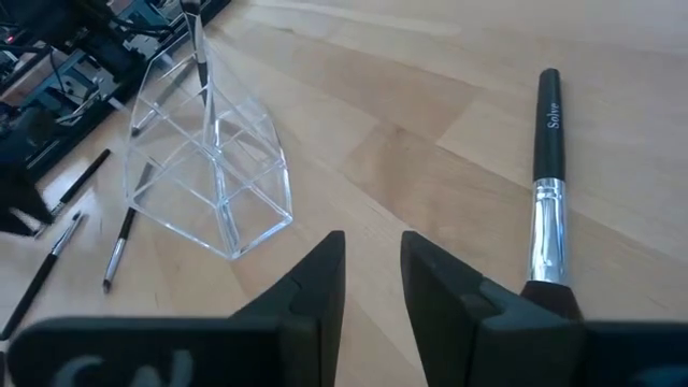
- camera range to the surface at <610, 209> (m): 0.143
- deeper of the surface at <665, 111> and the surface at <375, 172>: surface at <375, 172>
- sensor-to-surface at <356, 61> distance (m): 0.299
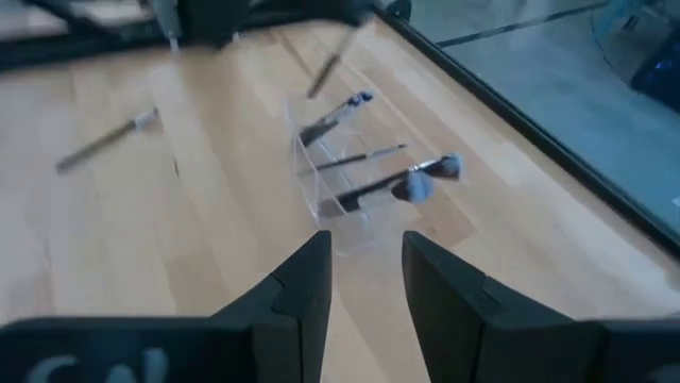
- camera range to the surface at <65, 310> (m): 0.317
- deeper of the surface at <405, 98> and the surface at <254, 301>: surface at <405, 98>
- sensor-to-surface at <650, 56> distance (m): 2.517
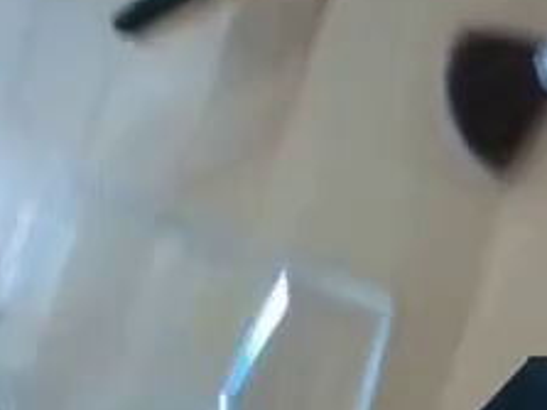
- camera range to the surface at <332, 376> (m): 0.234
- deeper of the surface at <52, 101> and the surface at <126, 197>: surface at <52, 101>
- sensor-to-surface at <491, 177> distance (m): 0.218
